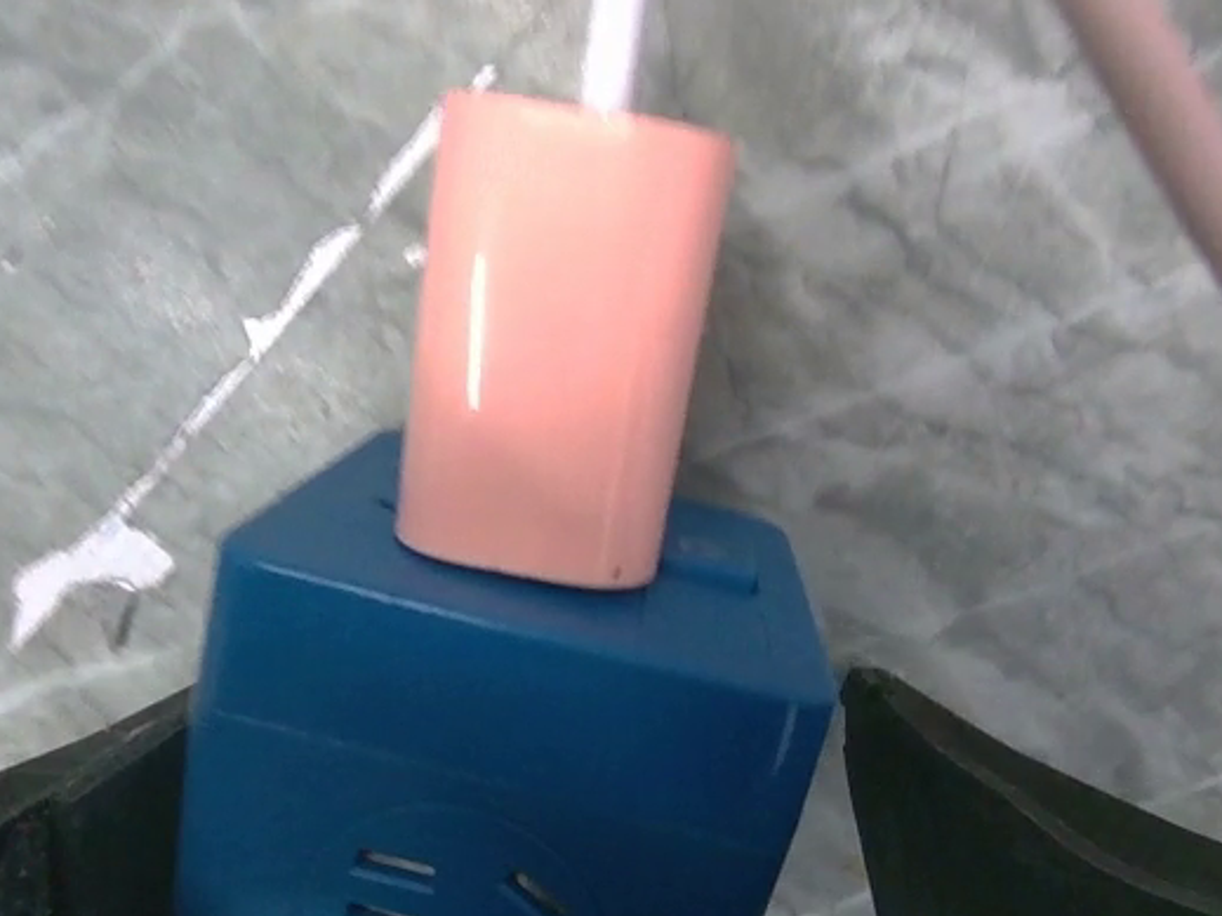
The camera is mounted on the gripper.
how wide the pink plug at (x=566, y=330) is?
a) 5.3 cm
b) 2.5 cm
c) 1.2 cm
b

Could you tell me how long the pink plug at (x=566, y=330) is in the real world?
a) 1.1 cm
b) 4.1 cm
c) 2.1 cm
b

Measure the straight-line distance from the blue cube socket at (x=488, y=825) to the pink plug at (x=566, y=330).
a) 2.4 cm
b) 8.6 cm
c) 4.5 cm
c

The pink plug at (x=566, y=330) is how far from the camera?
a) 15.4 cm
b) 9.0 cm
b

